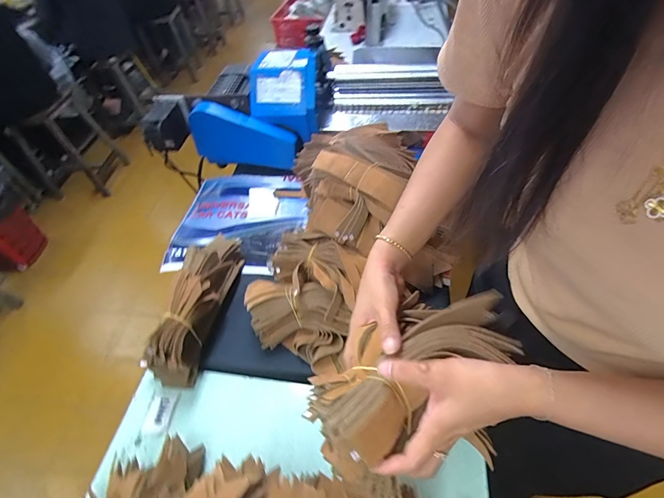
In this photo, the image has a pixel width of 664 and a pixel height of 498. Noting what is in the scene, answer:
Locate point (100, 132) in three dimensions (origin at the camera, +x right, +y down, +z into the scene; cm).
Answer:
(-145.3, -73.3, 218.4)

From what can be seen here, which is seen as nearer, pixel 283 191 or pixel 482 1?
pixel 482 1

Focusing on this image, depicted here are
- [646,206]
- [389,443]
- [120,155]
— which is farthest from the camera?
[120,155]

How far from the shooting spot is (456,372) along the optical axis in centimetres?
28.4

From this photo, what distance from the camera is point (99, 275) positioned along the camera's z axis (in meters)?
1.742

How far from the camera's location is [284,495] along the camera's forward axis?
33.1 centimetres

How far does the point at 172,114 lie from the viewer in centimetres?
76.7

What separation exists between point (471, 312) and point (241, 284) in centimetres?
41.9

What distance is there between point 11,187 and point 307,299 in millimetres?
2367

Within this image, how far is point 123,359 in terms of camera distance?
1.397 m

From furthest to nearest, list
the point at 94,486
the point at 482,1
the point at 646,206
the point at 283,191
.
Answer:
the point at 283,191 → the point at 94,486 → the point at 482,1 → the point at 646,206

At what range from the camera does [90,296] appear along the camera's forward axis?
163.0 centimetres

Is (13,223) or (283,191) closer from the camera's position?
(283,191)

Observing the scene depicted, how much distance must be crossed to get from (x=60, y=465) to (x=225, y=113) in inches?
52.98

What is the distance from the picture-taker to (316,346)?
1.775ft

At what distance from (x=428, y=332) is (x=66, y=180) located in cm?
238.9

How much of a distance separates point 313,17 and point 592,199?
100.13 inches

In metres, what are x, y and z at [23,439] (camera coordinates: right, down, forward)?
(-1.107, 0.683, 1.246)

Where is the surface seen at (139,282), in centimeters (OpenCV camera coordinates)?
(-94.0, 16.5, 170.1)

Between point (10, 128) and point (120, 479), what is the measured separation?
2219mm

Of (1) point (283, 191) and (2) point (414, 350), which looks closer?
(2) point (414, 350)

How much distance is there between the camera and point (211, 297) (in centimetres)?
57.0

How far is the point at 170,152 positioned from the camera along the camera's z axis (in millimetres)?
807
